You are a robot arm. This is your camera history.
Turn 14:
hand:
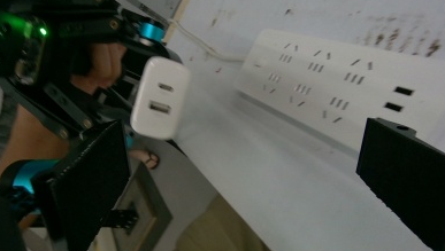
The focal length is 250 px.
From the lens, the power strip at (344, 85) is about 23 cm away.
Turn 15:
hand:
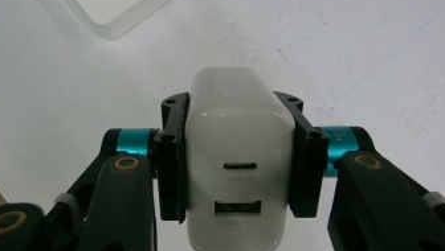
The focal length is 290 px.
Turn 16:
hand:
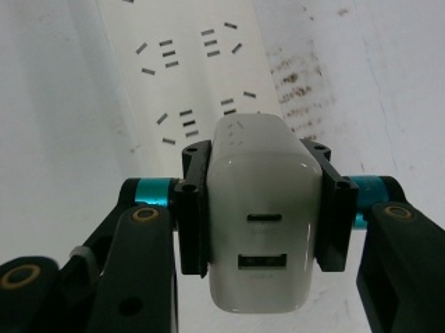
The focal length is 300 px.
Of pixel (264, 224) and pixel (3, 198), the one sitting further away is pixel (3, 198).
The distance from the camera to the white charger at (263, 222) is 8 cm.
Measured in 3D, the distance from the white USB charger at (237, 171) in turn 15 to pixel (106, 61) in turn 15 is 17 cm.
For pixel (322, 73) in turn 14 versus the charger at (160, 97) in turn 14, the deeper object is pixel (322, 73) in turn 14.
